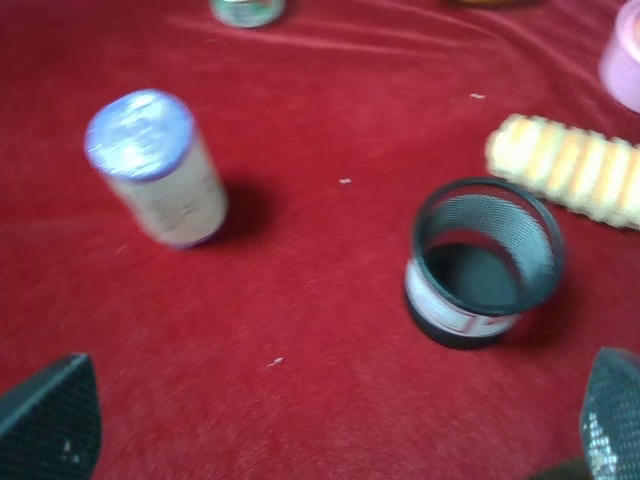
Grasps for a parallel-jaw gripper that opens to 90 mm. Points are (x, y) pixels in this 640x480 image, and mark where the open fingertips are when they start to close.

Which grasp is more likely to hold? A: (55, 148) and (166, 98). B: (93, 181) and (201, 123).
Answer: B

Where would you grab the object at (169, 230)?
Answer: [[92, 186], [212, 131]]

